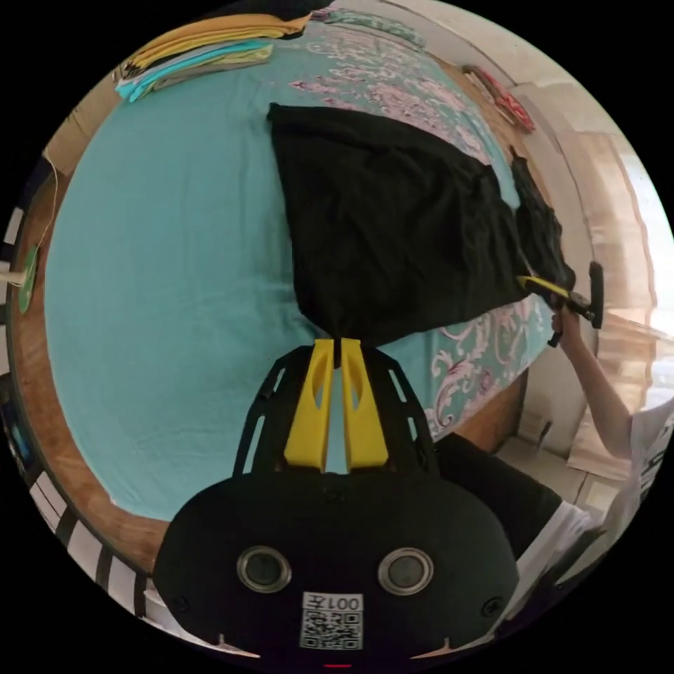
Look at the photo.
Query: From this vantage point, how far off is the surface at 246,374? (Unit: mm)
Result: 174 millimeters
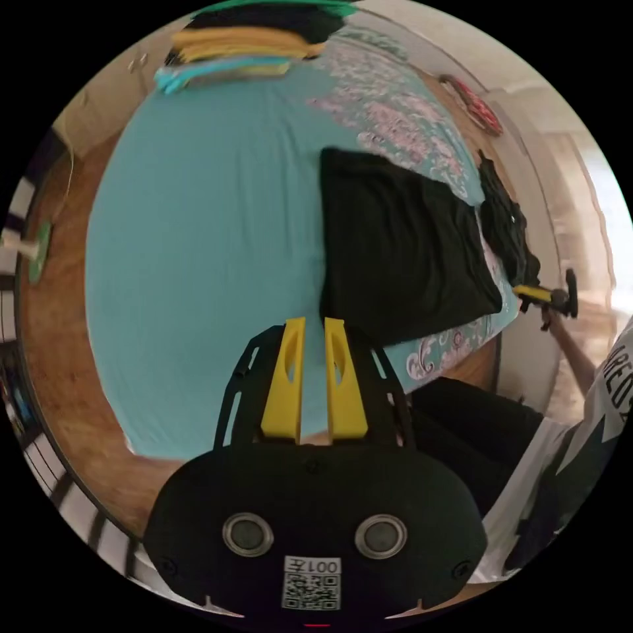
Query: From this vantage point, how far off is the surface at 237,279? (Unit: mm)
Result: 217 millimeters
